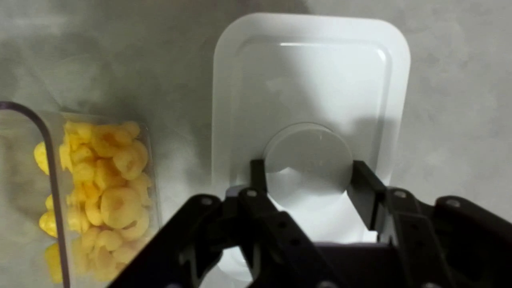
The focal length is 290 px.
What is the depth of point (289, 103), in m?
0.160
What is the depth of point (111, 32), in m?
0.286
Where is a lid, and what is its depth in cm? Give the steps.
Position in the image: (310, 69)
Opposite edges: (212, 121), (397, 133)
Span in the image = √((397 - 212)² + (133 - 121)²) = 185 px
True span ≈ 10.6 cm
Depth = focal length · true span / span in the image = 290 · 10.6 / 185 = 16.6 cm
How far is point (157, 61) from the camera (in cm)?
28.9
